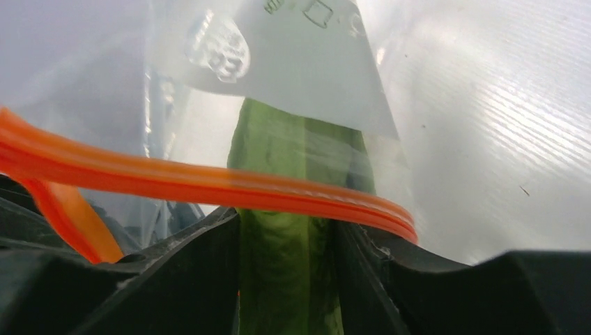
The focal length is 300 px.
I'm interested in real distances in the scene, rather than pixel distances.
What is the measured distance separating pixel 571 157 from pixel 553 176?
0.051 ft

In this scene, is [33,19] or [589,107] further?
[33,19]

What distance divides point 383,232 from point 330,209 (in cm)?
2.6

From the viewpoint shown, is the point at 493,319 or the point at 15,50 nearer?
the point at 493,319

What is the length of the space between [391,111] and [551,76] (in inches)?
4.63

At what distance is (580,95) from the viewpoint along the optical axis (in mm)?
200

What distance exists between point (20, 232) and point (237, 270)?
100 millimetres

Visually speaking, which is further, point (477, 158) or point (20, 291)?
point (477, 158)

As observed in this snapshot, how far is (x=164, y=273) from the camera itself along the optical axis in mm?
61

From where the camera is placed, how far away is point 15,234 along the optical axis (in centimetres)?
13.2

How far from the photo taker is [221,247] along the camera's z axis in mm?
100

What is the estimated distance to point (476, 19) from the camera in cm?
24.1

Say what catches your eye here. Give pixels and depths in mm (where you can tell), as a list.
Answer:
- leaf (289, 280): 115 mm
- zipper (210, 184)
- bag (293, 63)

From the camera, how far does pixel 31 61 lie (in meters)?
0.437

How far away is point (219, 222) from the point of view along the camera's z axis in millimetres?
104

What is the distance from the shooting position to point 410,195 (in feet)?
0.891

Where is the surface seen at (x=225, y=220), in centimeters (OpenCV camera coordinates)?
(-2.4, 1.9, 10.7)

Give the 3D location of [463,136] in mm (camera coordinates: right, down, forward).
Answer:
(140, -24, 244)
